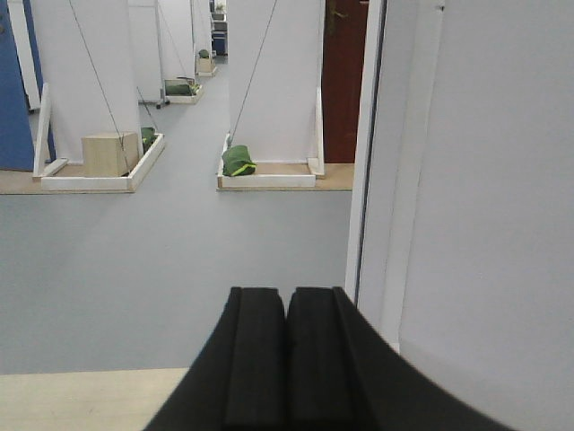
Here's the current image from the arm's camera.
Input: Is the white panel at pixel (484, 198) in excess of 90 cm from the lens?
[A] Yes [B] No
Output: B
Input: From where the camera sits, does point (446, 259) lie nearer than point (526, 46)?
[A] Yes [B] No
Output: B
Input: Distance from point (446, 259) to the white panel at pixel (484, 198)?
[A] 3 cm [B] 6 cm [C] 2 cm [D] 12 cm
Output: D
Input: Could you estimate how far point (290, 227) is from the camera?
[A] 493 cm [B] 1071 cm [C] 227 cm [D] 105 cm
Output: C
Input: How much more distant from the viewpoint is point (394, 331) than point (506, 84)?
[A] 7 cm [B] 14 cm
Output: B
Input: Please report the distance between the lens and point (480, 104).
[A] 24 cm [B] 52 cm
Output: B
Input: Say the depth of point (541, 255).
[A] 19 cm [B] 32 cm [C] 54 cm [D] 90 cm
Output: C
